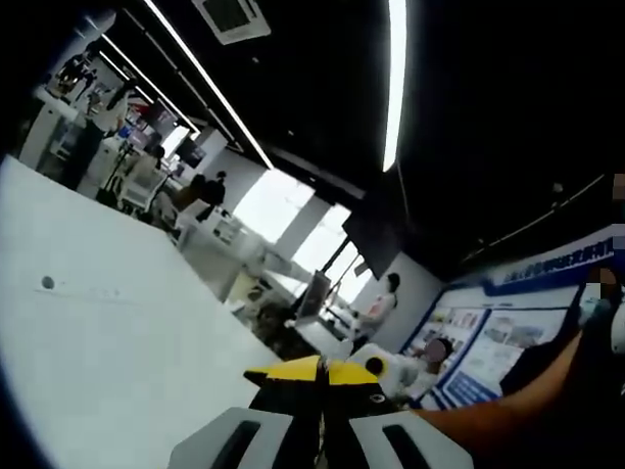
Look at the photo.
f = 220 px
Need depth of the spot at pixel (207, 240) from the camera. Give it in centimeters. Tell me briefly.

The depth of the spot at pixel (207, 240) is 102.0 cm.

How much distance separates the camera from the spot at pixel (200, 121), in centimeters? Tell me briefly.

Along the camera's viewing axis, the spot at pixel (200, 121) is 530.2 cm out.

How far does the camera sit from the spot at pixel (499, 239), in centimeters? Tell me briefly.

The distance between the lens and the spot at pixel (499, 239) is 223.0 cm.

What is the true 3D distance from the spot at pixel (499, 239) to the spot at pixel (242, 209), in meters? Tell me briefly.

Between the spot at pixel (499, 239) and the spot at pixel (242, 209), the distance is 5.533 m.

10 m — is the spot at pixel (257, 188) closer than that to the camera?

yes

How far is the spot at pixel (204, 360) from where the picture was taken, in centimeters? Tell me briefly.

Relative to the camera, the spot at pixel (204, 360) sits at a depth of 41.9 cm.

